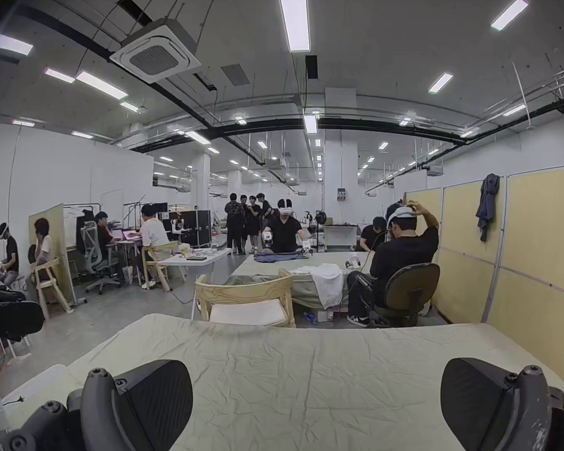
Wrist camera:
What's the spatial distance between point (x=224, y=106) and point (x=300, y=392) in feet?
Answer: 24.8 feet.
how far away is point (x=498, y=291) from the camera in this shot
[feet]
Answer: 3.2 feet.
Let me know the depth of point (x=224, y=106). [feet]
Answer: 21.1 feet.
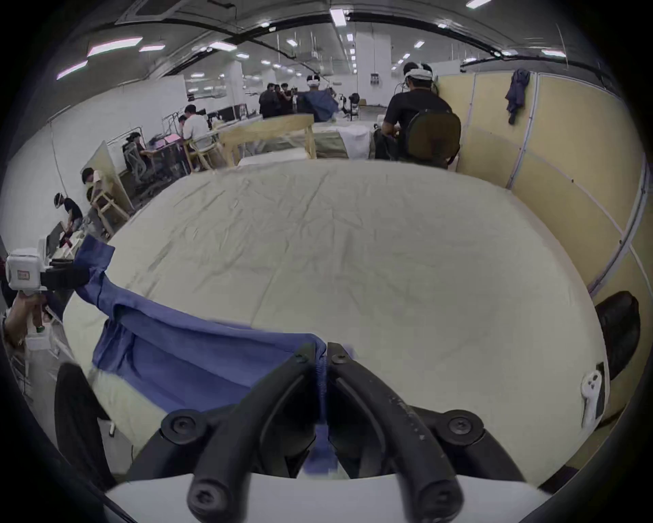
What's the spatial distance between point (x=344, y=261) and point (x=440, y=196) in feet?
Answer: 1.5 feet.
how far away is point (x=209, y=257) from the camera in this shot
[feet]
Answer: 1.3 feet.
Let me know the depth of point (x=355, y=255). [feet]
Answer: 1.2 feet.
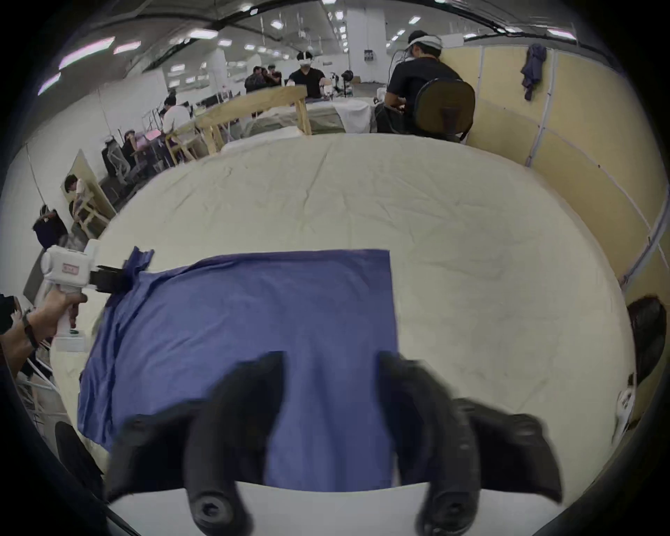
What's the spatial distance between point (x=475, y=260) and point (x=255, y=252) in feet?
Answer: 1.1 feet.
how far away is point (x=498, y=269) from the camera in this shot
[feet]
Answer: 0.8 feet.
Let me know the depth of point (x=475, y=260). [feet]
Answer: 0.8 feet.
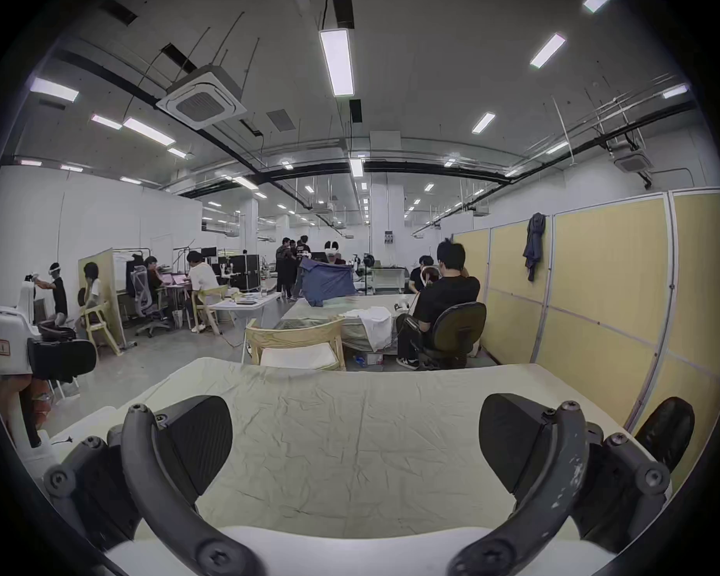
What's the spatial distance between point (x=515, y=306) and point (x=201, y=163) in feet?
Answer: 31.7 feet.
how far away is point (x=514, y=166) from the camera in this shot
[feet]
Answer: 18.9 feet.
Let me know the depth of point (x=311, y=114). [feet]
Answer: 16.0 feet.
